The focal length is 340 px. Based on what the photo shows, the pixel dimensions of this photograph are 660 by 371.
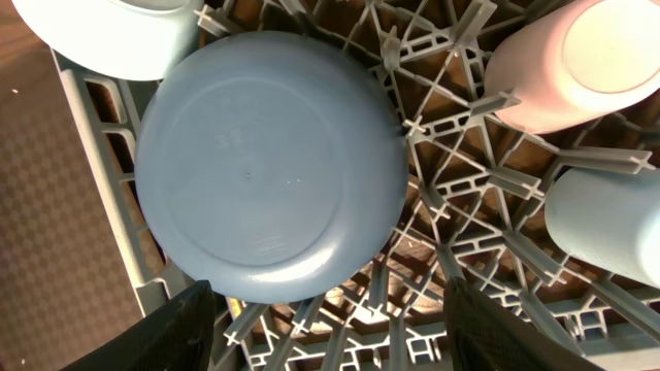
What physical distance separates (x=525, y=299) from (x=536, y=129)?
13.2 centimetres

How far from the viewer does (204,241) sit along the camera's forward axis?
0.710ft

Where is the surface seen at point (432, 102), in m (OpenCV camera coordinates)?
(0.085, -0.066, 0.269)

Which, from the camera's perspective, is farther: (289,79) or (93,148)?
(93,148)

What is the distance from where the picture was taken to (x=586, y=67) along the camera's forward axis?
157 mm

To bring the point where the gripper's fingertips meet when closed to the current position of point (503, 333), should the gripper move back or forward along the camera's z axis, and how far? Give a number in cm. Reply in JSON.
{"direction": "back", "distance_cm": 3.0}

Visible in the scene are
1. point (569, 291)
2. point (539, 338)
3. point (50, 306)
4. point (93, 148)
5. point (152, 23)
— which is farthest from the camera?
point (50, 306)

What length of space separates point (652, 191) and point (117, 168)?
0.338m

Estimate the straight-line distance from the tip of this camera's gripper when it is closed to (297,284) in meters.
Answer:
0.131

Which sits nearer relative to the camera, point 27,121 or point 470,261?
point 470,261

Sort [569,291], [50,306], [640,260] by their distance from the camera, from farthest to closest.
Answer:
1. [50,306]
2. [569,291]
3. [640,260]

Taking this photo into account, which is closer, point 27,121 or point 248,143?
point 248,143

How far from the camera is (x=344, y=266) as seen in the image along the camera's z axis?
217 mm

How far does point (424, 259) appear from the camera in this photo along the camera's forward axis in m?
0.288

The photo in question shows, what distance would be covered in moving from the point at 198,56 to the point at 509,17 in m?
0.224

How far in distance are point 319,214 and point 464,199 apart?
0.135 metres

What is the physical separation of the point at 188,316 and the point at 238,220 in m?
0.137

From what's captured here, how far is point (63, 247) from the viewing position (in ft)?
1.208

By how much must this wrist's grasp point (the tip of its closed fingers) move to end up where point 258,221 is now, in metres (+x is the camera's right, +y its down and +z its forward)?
(-0.042, -0.012, 0.113)

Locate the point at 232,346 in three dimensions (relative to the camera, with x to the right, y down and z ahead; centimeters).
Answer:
(-8.8, 15.2, 31.0)

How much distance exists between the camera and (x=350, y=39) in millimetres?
263

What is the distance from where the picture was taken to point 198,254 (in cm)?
22.0

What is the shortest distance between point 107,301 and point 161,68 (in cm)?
27.8

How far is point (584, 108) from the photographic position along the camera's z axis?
0.167 metres

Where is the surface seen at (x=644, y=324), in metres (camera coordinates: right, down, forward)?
(0.199, 0.088, 0.209)

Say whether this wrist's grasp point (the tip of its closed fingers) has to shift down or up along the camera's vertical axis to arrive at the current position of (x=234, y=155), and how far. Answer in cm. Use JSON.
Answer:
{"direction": "up", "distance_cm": 5.2}

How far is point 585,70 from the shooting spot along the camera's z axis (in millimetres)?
158
